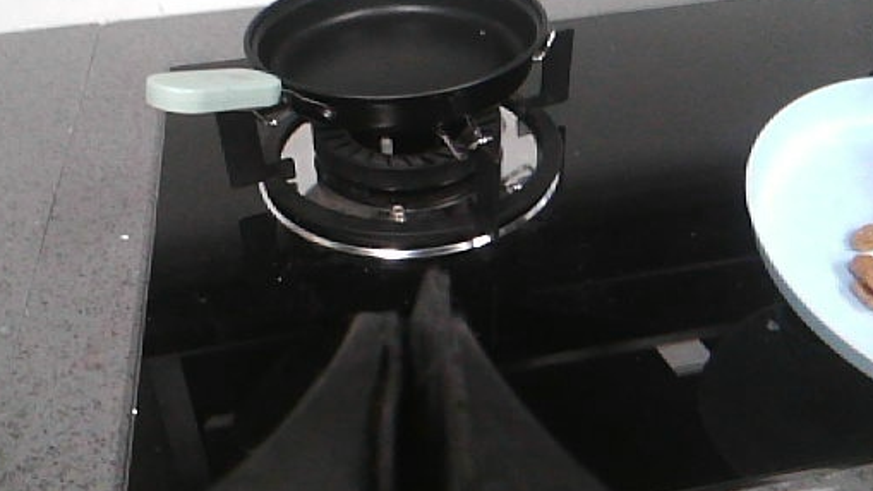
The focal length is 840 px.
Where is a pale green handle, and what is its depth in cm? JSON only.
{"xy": [189, 91], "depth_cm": 34.1}
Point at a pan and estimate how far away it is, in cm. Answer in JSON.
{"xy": [834, 153], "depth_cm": 39.7}
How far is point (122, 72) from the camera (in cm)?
61.9
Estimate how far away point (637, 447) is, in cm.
33.4
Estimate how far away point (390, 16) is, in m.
0.517
